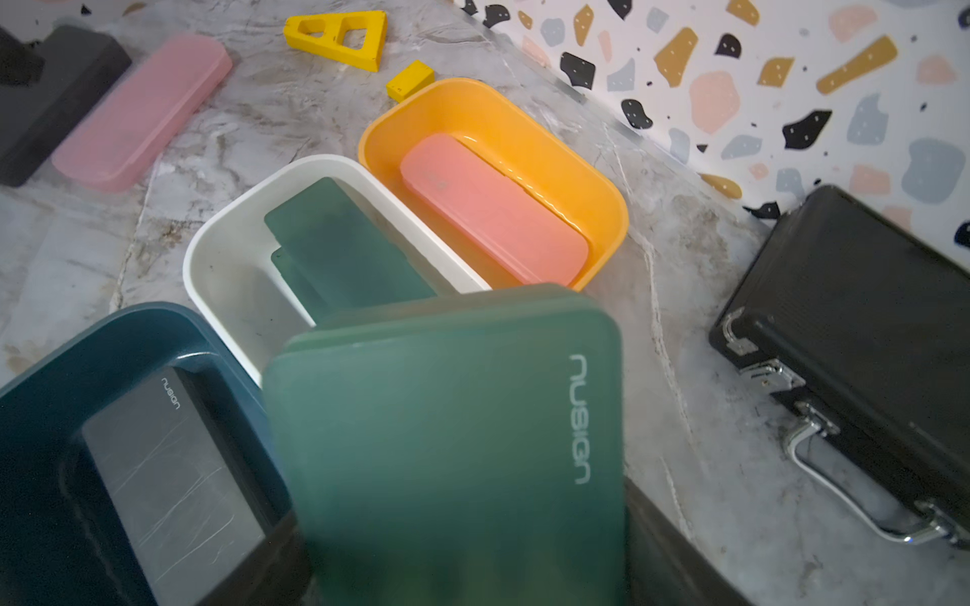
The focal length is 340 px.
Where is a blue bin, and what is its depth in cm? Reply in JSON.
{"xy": [76, 541], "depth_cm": 23.5}
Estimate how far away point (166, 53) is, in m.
0.409
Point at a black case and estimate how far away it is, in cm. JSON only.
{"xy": [850, 304], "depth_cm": 29.2}
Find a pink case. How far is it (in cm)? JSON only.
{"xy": [106, 154], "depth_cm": 34.6}
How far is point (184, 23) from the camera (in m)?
0.454
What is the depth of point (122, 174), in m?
0.345
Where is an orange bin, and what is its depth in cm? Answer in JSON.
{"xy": [459, 106], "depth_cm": 37.3}
